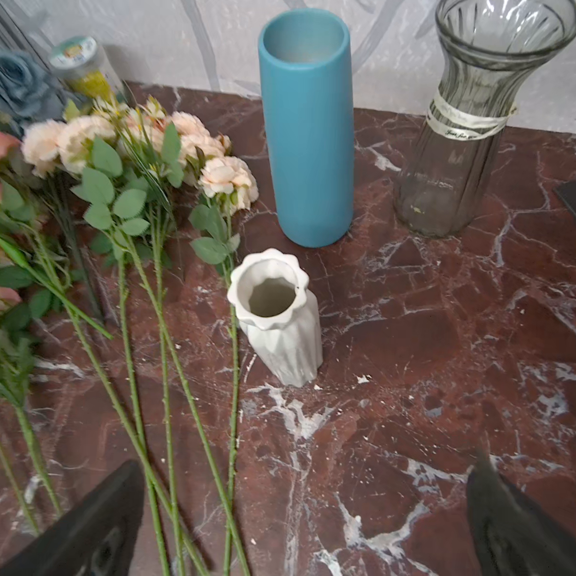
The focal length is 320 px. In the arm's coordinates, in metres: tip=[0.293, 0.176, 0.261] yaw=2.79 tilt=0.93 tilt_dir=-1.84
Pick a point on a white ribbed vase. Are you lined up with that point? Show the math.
White ribbed vase: pixel (276, 320)
Spot straight below the gripper: (333, 468)
Offset right in the picture ≈ -0.026 m
Offset up in the picture ≈ 0.076 m
Picture right, in the arm's axes = (cos(yaw), sin(yaw)) = (cos(2.79), sin(2.79)) = (-0.939, 0.344)
Picture up, in the arm's axes = (-sin(yaw), cos(yaw)) = (-0.344, -0.939)
Move = offset right × picture right + offset up × picture up = -0.026 × (-0.939, 0.344) + 0.076 × (-0.344, -0.939) = (-0.002, -0.080) m
Goal = tip + move = (0.293, 0.176) + (-0.002, -0.080) = (0.291, 0.096) m
Length of the move = √((-0.002)² + (-0.080)²) = 0.080 m
Lined up (within 0.02 m)? 0.080 ≥ 0.02, so no
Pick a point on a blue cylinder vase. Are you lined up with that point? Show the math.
Blue cylinder vase: pixel (307, 135)
Spot straight below the gripper: (333, 468)
Offset right in the picture ≈ -0.008 m
Offset up in the picture ≈ 0.241 m
Picture right, in the arm's axes = (cos(yaw), sin(yaw)) = (cos(2.79), sin(2.79)) = (-0.939, 0.344)
Picture up, in the arm's axes = (-sin(yaw), cos(yaw)) = (-0.344, -0.939)
Move = offset right × picture right + offset up × picture up = -0.008 × (-0.939, 0.344) + 0.241 × (-0.344, -0.939) = (-0.075, -0.229) m
Goal = tip + move = (0.293, 0.176) + (-0.075, -0.229) = (0.218, -0.053) m
Length of the move = √((-0.075)² + (-0.229)²) = 0.241 m
Lined up (within 0.02 m)? 0.241 ≥ 0.02, so no
